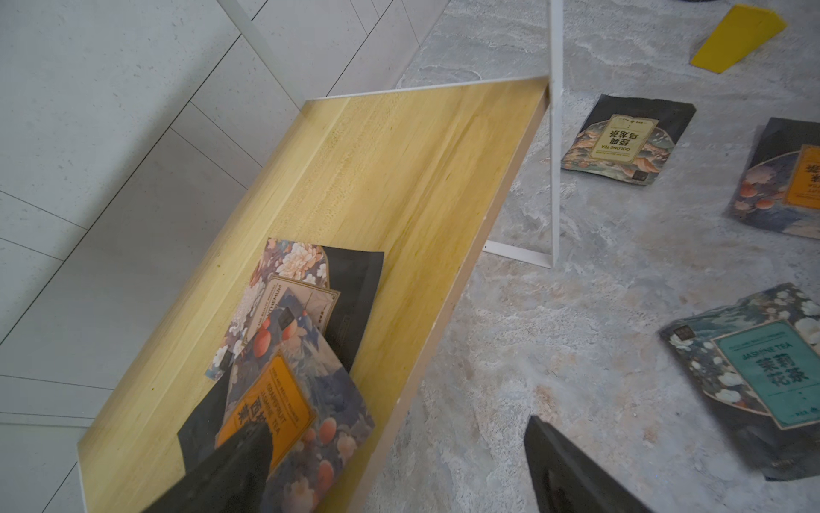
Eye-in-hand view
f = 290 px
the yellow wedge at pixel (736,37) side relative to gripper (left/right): Right
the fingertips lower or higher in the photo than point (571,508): Higher
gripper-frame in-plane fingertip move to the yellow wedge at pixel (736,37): 30.0 cm to the right / 14.5 cm up
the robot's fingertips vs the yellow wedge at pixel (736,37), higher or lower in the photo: Lower
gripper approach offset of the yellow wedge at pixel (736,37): 25.3 cm
